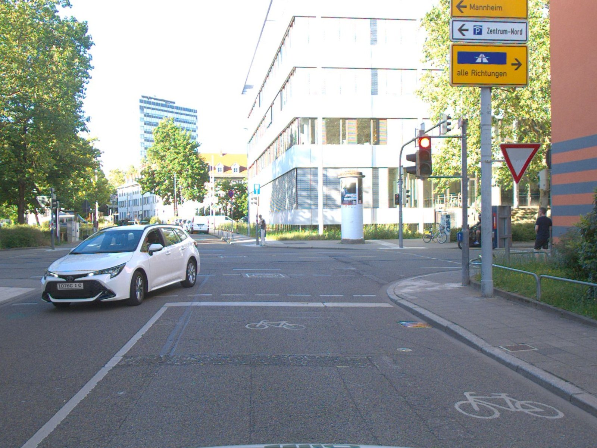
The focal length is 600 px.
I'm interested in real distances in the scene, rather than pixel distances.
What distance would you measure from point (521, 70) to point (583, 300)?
434cm

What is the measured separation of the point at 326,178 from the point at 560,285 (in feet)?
122

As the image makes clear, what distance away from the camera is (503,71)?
11283mm

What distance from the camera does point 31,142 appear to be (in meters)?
38.1

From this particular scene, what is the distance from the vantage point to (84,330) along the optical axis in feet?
28.8

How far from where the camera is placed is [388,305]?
11429 millimetres

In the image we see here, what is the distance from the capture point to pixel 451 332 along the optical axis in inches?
349

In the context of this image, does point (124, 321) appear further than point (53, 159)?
No

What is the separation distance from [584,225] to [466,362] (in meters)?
4.24

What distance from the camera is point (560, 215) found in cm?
1725

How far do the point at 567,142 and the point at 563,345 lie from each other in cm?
1103

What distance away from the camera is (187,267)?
13.6m

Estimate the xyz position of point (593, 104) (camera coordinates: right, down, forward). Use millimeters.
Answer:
(7600, -2930, 15756)

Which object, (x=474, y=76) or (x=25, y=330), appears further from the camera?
(x=474, y=76)

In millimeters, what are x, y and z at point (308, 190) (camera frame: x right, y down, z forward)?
(737, -2508, 47287)

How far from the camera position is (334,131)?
52499 millimetres

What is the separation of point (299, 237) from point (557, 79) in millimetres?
25131

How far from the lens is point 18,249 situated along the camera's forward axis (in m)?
34.4

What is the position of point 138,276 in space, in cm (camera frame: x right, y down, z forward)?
(-301, 94, 1128)

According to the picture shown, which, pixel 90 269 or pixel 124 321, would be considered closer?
pixel 124 321

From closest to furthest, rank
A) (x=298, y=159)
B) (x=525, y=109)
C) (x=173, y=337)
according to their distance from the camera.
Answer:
1. (x=173, y=337)
2. (x=525, y=109)
3. (x=298, y=159)

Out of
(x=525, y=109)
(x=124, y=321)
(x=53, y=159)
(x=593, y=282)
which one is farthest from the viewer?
(x=53, y=159)

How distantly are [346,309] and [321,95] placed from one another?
34106mm
